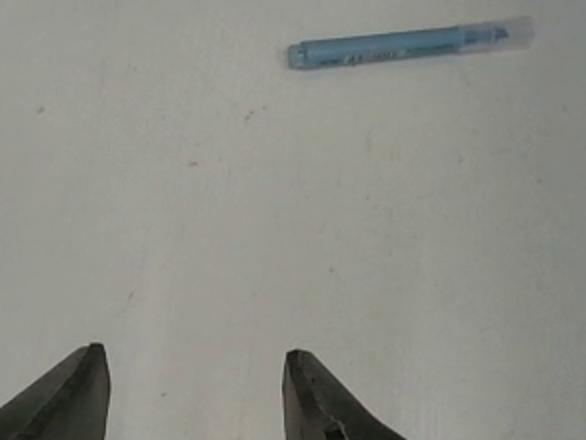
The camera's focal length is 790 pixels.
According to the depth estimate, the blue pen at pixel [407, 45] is 362 mm from the camera.
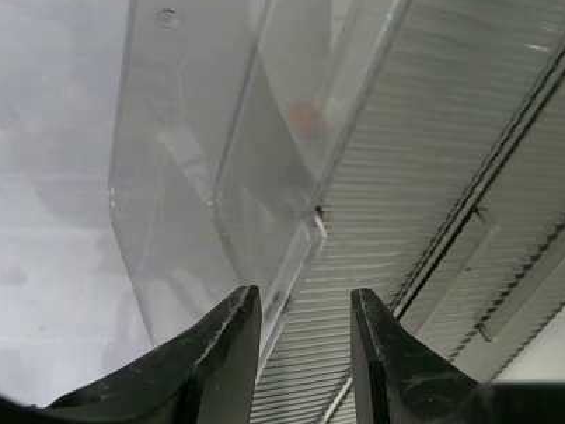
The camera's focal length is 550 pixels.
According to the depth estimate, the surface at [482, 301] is 196 mm from the camera.
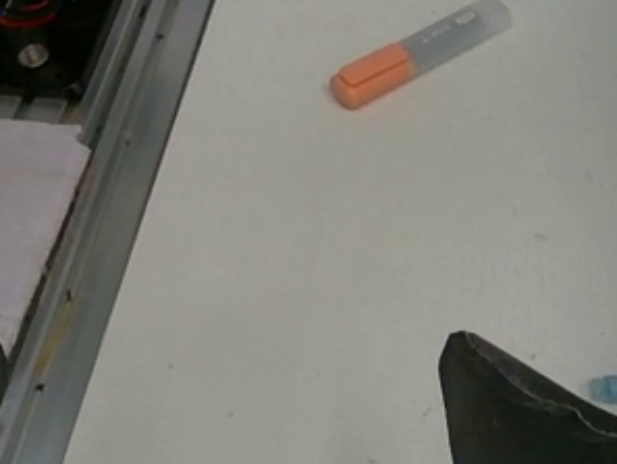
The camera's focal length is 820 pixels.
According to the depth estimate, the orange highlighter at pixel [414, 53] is 473 mm from the camera.
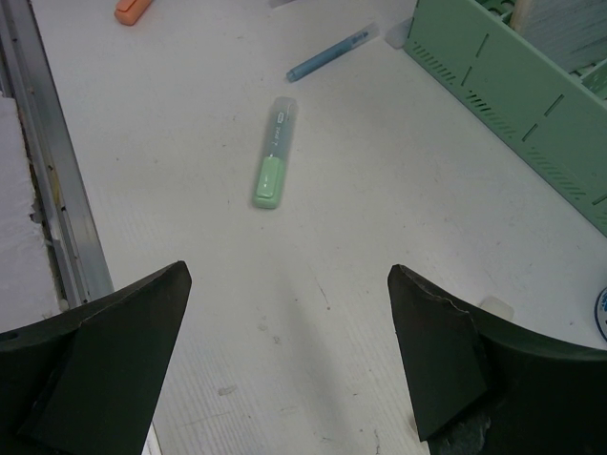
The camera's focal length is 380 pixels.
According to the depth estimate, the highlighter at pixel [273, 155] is 343 mm from the camera.
